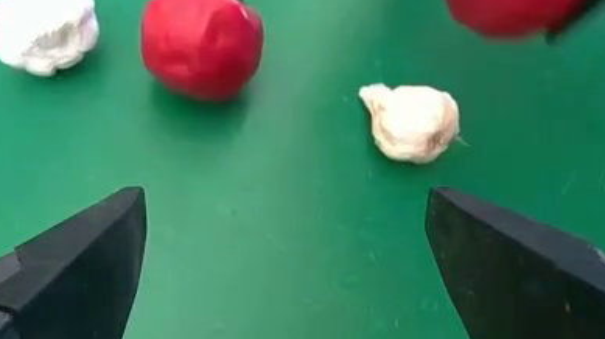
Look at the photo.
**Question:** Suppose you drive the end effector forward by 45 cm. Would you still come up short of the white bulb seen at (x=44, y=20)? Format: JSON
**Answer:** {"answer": false}

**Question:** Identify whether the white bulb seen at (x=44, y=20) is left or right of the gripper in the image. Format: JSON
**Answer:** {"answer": "left"}

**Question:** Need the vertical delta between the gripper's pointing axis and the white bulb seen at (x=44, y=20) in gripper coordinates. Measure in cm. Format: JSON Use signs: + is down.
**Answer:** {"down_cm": -1.9}

